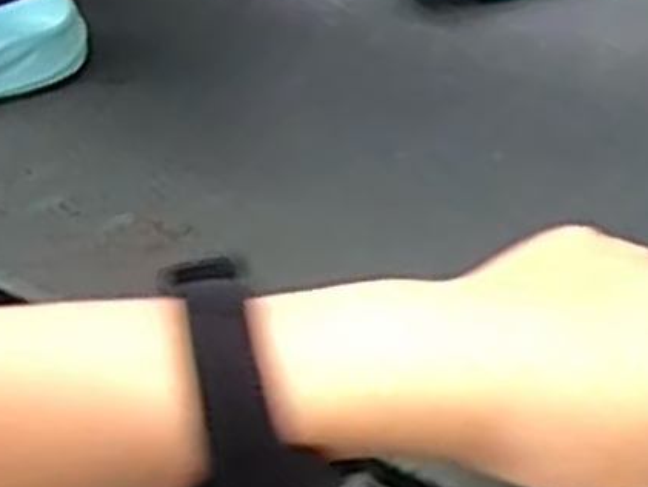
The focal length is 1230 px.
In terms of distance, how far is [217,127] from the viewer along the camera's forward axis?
653 mm

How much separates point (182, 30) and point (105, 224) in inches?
13.28

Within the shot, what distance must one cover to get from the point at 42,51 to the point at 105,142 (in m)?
0.122

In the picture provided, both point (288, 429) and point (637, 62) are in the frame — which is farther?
point (637, 62)

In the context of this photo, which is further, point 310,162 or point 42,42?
point 42,42

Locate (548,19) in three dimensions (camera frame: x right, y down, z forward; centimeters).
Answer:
(15.9, -15.8, 88.8)

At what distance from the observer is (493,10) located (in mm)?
898

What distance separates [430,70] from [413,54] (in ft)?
0.096

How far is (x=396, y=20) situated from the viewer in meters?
0.866

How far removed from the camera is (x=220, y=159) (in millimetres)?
615

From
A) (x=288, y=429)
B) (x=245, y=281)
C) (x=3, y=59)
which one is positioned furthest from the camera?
(x=3, y=59)

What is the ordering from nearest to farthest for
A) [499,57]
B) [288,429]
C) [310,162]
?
[288,429] → [310,162] → [499,57]

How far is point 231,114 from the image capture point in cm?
67.9

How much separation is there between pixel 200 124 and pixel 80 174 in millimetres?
76

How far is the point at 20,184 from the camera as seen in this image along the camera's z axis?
629mm

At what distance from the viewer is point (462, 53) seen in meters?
0.813

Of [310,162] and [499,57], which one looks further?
[499,57]

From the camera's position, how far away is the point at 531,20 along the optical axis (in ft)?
2.910

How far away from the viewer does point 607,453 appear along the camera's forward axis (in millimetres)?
310

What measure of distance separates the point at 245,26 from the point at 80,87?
158mm

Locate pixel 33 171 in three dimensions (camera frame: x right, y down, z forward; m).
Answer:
(-0.148, -0.037, 0.624)

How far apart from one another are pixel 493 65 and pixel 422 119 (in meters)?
0.113

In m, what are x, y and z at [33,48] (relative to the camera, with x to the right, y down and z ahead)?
(-0.172, -0.115, 0.728)
